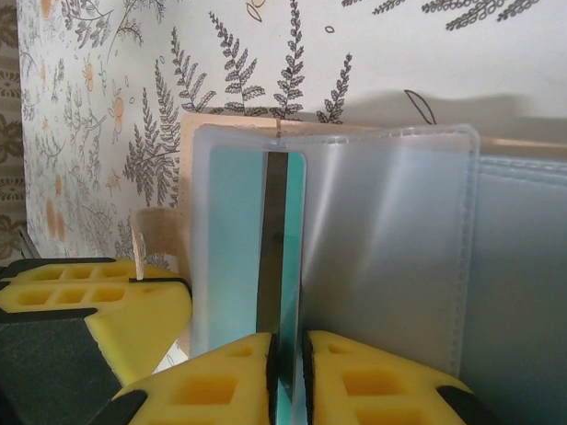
Of the pair the spot at (408,285) and the spot at (256,216), the one farther out is the spot at (256,216).
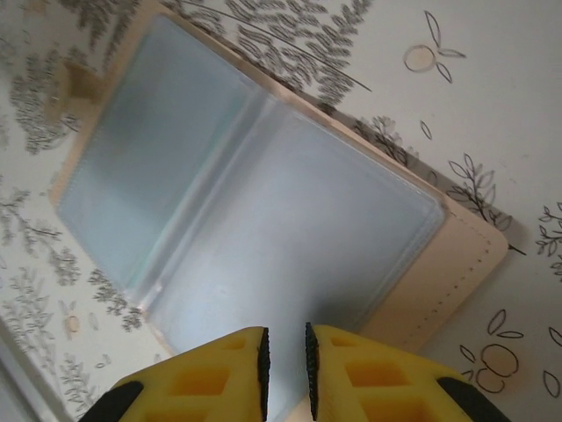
Of the pair the spot at (438,238) and the spot at (137,33), the one farther out is the spot at (137,33).
